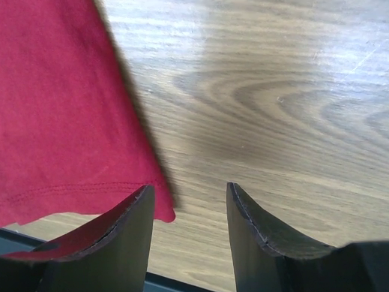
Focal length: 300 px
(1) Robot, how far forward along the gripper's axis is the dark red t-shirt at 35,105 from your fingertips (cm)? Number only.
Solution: 4.6
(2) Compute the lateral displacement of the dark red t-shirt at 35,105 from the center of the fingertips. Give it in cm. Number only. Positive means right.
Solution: -8.8
